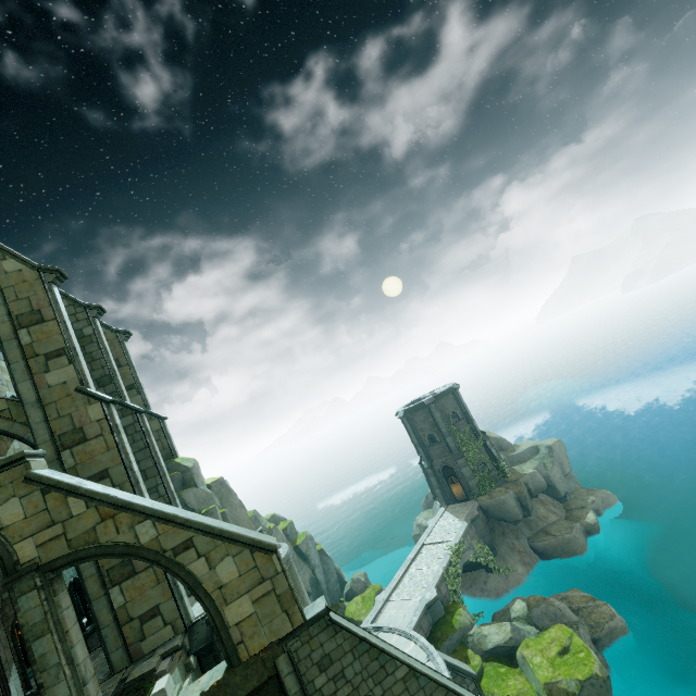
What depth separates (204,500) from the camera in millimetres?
20750

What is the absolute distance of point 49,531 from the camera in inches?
370

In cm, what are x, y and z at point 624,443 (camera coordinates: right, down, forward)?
(4362, 1500, 5484)

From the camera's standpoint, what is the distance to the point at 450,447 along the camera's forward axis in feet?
107

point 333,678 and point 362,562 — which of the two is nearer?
point 333,678

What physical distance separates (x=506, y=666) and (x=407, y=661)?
11759 mm

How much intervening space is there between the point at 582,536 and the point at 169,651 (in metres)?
29.0

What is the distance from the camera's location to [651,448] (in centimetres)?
5028

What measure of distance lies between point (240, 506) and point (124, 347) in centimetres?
1313

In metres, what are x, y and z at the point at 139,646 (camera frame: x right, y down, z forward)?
(-7.45, 10.68, 12.45)

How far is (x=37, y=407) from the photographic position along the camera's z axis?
1357 cm

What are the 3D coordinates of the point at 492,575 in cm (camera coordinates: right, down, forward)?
(1135, 1795, 2742)

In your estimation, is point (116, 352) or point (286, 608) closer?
point (286, 608)

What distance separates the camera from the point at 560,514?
30359 mm

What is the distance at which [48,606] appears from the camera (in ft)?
29.4

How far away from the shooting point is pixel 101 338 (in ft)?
61.7

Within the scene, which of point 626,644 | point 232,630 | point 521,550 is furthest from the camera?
point 521,550

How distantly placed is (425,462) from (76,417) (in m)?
28.9

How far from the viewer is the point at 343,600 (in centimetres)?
2738

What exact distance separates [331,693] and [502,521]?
81.2 ft

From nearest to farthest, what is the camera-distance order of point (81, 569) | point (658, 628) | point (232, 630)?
point (232, 630)
point (81, 569)
point (658, 628)

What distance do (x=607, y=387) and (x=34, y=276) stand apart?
96.2m

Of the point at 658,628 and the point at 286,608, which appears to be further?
the point at 658,628
